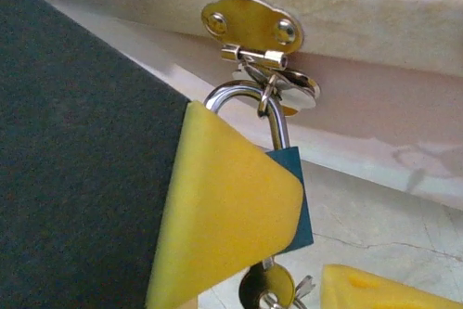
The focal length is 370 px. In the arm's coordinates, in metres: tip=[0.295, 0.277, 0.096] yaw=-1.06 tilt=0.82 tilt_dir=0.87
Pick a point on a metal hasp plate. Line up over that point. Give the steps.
Metal hasp plate: at (257, 33)
Spot straight below the gripper: (257, 284)
Offset right in the picture ≈ 0.012 m
Offset up in the picture ≈ 0.052 m
Picture right, in the arm's axes = (cos(yaw), sin(yaw)) = (cos(-1.06), sin(-1.06)) = (0.489, -0.872)
Picture up, in the arm's axes = (-sin(yaw), cos(yaw)) = (0.872, 0.489)
Move = offset right × picture right + offset up × picture up = 0.012 × (0.489, -0.872) + 0.052 × (0.872, 0.489) = (0.051, 0.015) m
Goal = tip + move = (0.295, 0.277) + (0.051, 0.015) = (0.346, 0.292) m
Length of the move = √(0.051² + 0.015²) = 0.053 m
Lined up before moving (within 0.02 m)? 0.053 ≥ 0.02, so no
